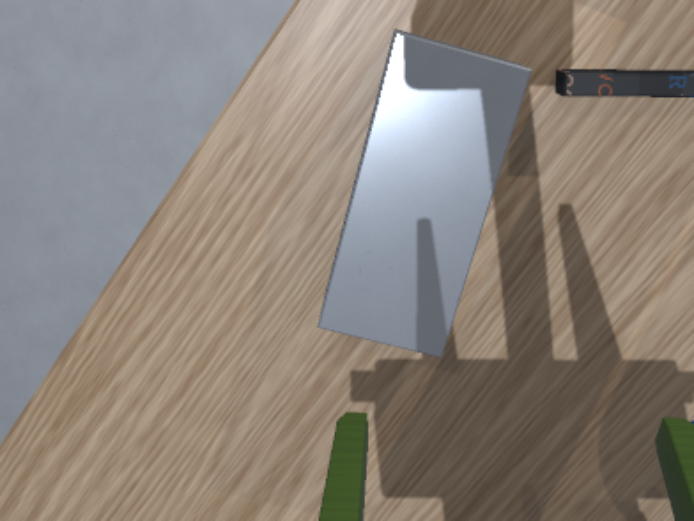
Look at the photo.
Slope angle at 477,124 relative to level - 0°
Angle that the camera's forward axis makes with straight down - 19°
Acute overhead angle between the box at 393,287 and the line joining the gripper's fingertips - 75°
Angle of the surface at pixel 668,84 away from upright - 88°
